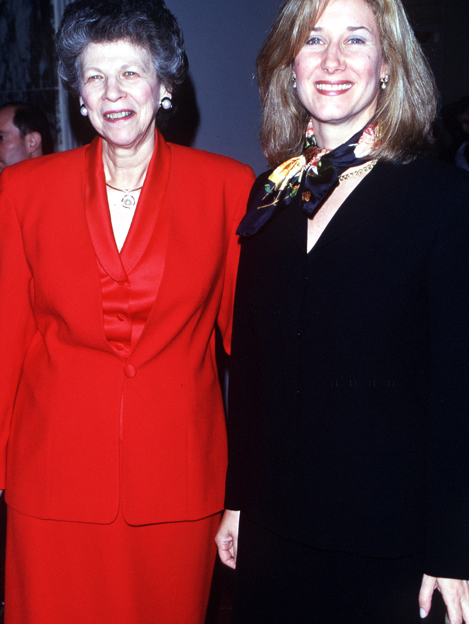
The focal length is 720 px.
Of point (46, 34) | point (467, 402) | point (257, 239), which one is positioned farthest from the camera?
point (46, 34)

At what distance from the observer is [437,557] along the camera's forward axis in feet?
4.27

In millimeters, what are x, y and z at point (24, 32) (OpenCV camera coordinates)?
(-889, -1187, 3160)

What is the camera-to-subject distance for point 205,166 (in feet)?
5.68

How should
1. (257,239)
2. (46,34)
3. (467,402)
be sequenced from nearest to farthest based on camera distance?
(467,402) → (257,239) → (46,34)

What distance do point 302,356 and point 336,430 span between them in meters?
0.16

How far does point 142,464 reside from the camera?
1.58 metres

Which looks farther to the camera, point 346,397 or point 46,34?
point 46,34

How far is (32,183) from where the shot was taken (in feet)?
5.49

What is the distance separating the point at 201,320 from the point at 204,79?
1.68m

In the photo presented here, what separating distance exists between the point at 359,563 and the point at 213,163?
97 cm

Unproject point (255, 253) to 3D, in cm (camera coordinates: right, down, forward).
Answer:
(5, -12, 156)

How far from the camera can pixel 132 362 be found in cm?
157

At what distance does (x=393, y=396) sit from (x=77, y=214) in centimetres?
80

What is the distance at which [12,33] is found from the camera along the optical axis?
3.21 meters

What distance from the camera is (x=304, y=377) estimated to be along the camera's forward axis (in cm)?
141

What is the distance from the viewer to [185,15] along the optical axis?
300 centimetres

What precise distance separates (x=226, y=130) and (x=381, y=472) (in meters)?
2.09

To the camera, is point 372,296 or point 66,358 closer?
point 372,296

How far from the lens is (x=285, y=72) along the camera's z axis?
5.46 ft

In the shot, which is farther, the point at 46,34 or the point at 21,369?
the point at 46,34

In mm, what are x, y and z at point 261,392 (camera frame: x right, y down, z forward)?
(57, 169, 1502)

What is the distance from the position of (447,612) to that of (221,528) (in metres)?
0.56
